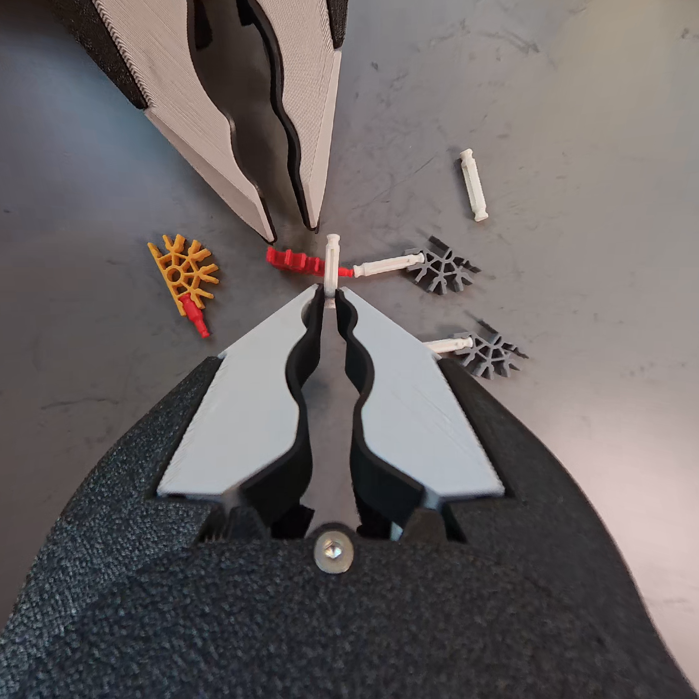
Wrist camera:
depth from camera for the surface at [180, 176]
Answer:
6.3 inches or so.
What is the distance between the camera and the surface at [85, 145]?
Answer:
The camera is 6.1 inches from the surface at [85, 145].
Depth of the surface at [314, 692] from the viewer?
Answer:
Close to 1.7 inches.
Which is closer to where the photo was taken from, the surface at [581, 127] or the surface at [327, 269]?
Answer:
That would be the surface at [327, 269].
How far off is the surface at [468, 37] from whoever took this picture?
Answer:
Its depth is about 6.5 inches.
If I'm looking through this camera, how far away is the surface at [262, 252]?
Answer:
I'd say 6.4 inches.
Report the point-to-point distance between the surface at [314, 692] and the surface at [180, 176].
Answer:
Roughly 7.3 inches in a straight line.
